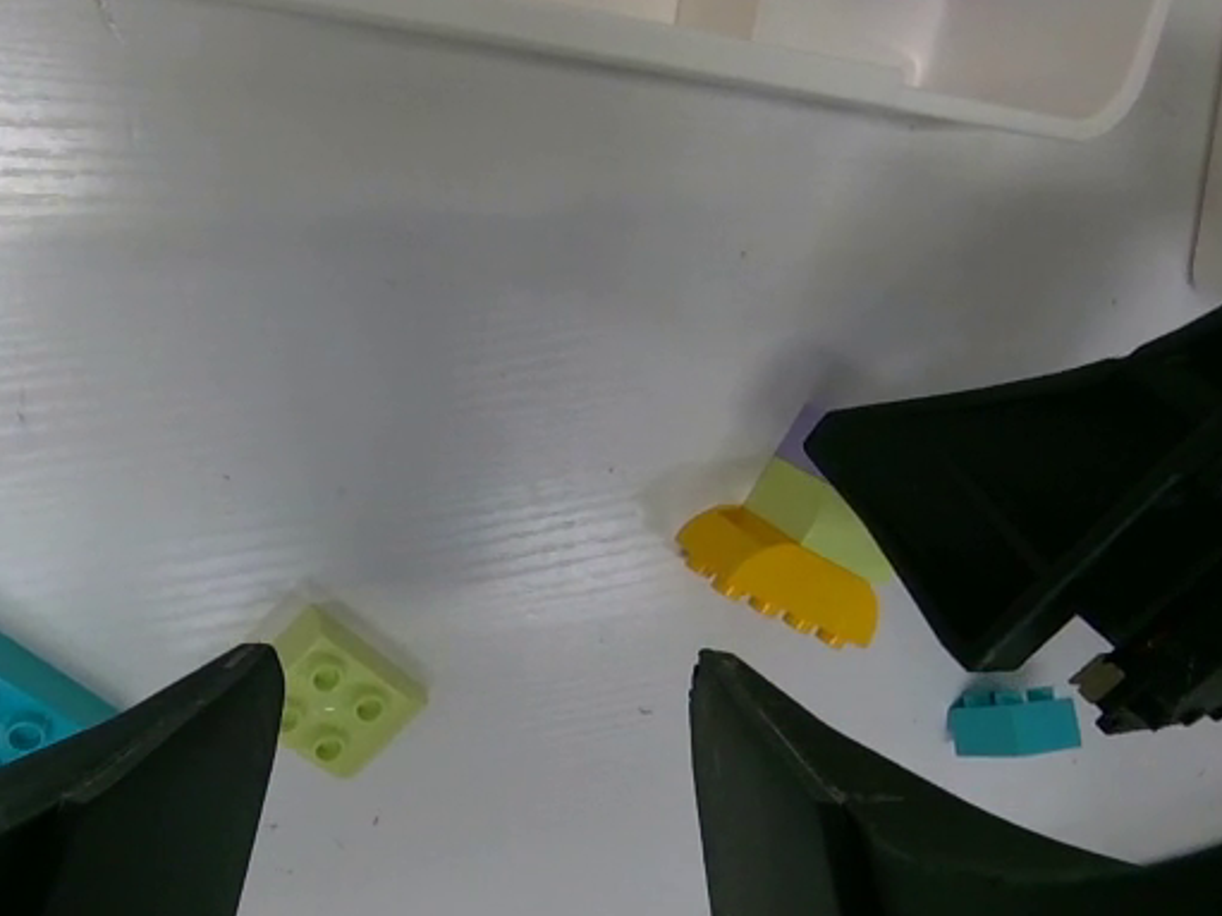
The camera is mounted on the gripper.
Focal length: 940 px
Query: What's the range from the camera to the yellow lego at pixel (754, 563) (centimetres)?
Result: About 26.7cm.
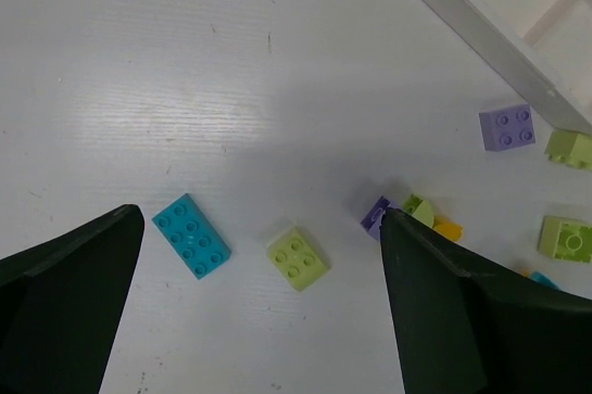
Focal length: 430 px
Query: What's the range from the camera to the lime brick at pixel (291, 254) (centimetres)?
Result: About 34.2cm.
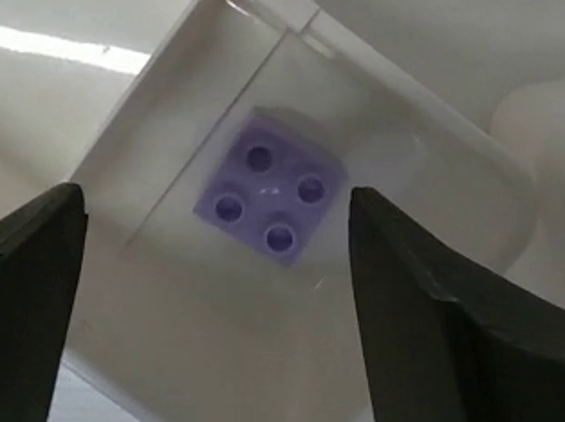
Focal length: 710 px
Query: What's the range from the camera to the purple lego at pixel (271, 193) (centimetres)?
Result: About 20.0cm.
